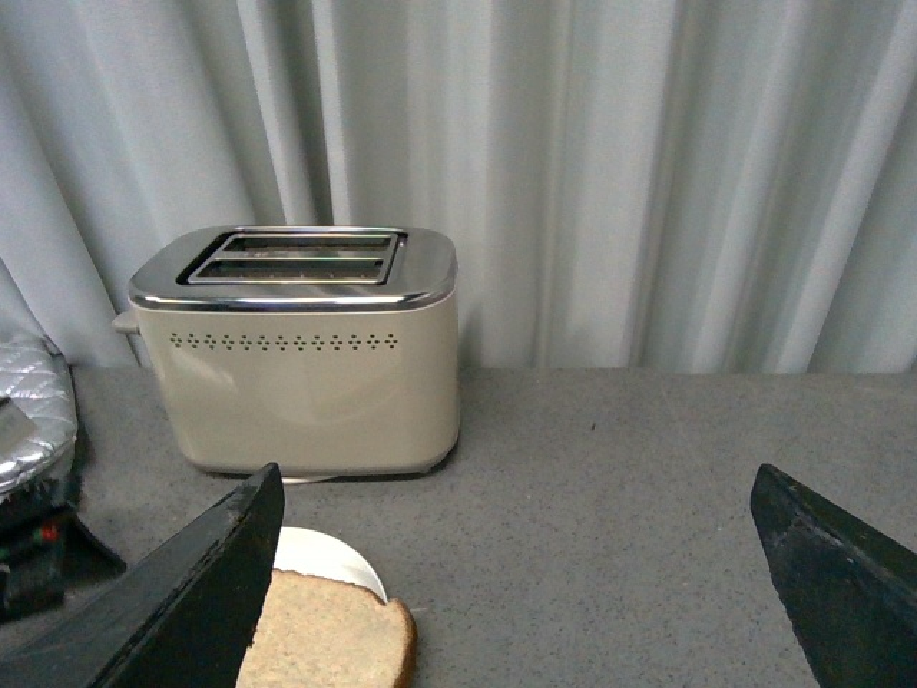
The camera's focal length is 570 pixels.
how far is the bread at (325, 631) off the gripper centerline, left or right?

left: 9.2 centimetres

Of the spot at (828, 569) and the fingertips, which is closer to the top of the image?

the fingertips

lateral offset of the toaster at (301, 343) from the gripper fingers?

left: 12.4 centimetres

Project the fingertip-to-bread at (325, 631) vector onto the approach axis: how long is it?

14.3 centimetres

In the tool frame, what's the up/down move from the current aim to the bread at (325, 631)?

down: 26.0 centimetres

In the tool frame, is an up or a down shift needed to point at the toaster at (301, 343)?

down

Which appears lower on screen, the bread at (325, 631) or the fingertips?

the bread at (325, 631)

